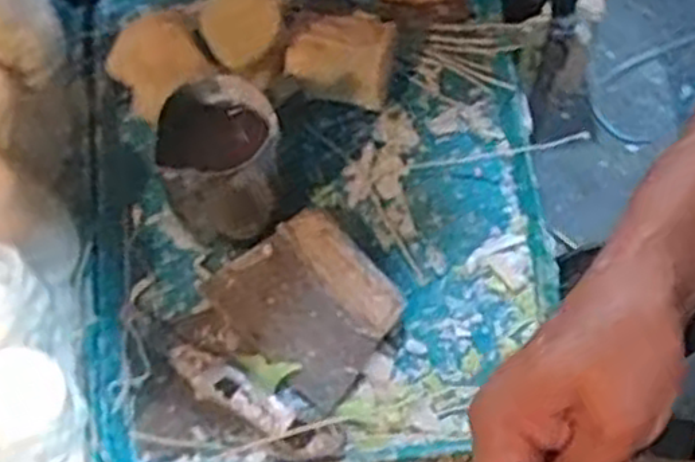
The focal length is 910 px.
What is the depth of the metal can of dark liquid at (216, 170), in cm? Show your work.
Endpoints: (216, 75), (216, 242)
Physical size: about 12.4 cm
Size in the image = 242 - 75 = 167 px
Depth = focal length * physical size / size in the image = 910 * 12.4 / 167 = 67.6 cm
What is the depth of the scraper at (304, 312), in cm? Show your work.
Endpoints: (226, 264), (347, 394)
Physical size: about 13.3 cm
Size in the image = sqrt((347 - 226)^2 + (394 - 264)^2) = 178 px
Depth = focal length * physical size / size in the image = 910 * 13.3 / 178 = 68.0 cm
